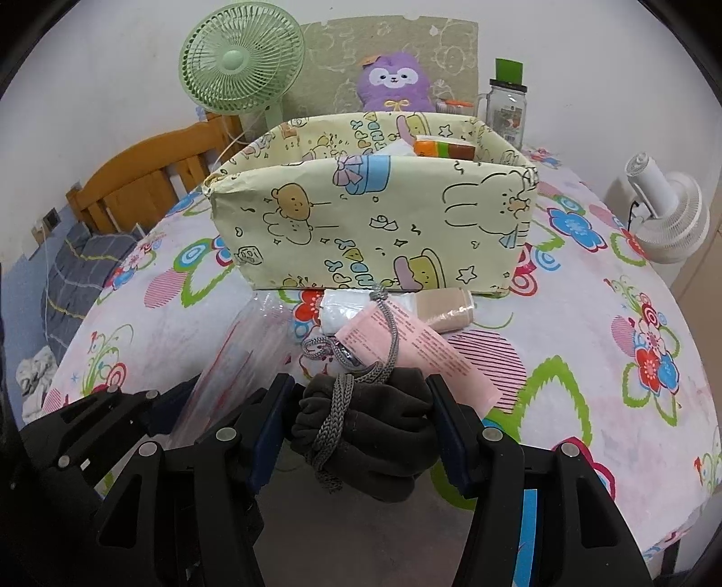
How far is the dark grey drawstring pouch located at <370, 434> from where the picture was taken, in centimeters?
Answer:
9 centimeters
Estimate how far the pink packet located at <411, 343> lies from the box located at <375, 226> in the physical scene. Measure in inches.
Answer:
3 inches
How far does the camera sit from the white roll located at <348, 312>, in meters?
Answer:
0.17 meters
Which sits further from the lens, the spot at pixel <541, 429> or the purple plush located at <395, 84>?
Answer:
The purple plush located at <395, 84>
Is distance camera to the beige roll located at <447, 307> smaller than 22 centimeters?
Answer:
Yes
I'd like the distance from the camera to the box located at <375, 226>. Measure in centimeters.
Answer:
15 centimeters
